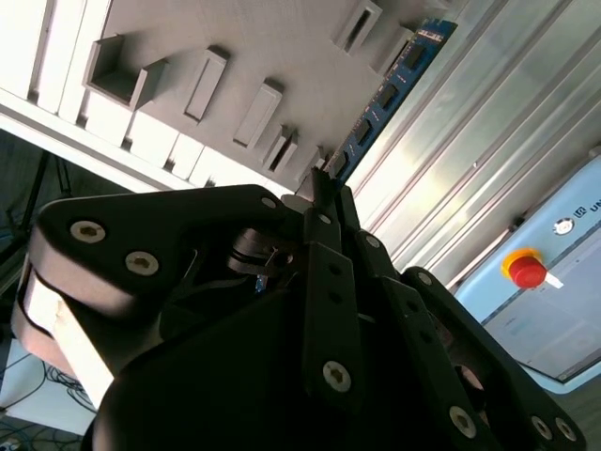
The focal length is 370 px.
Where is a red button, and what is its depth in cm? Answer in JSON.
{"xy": [527, 272], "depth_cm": 33.0}
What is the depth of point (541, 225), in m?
0.326
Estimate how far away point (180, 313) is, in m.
0.084
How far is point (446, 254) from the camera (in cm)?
38.4
